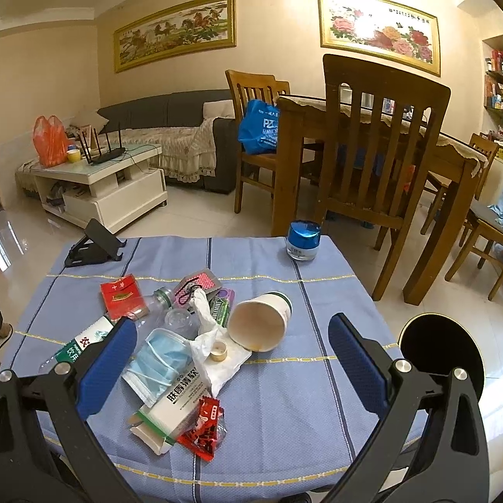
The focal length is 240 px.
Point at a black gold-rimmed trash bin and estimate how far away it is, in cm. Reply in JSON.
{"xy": [423, 337], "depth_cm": 36.3}
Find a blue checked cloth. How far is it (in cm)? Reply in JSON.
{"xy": [298, 423], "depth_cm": 20.6}
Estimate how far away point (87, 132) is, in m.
1.48
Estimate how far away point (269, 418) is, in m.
0.21
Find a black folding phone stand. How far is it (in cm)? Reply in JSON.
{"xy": [81, 254], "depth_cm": 45.5}
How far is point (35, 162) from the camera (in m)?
1.70
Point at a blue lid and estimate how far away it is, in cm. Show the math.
Pixel: (305, 233)
Edge pixels: (289, 231), (320, 237)
Span in the image = sqrt((320 - 289)^2 + (237 - 231)^2) = 32 px
Real span: about 5.9 cm
Distance from the camera = focal length * real span / span in the image = 240 * 5.9 / 32 = 44.2 cm
